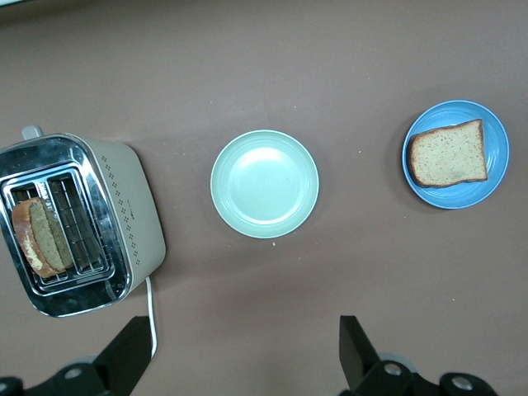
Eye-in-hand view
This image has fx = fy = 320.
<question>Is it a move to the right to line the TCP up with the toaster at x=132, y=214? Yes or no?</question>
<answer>no</answer>
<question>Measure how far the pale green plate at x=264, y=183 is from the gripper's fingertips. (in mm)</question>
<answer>446 millimeters</answer>
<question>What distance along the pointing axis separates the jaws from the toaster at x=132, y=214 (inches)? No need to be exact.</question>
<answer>13 inches</answer>
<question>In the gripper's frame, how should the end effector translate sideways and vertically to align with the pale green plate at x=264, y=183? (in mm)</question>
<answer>5 millimeters to the right, 57 millimeters up</answer>
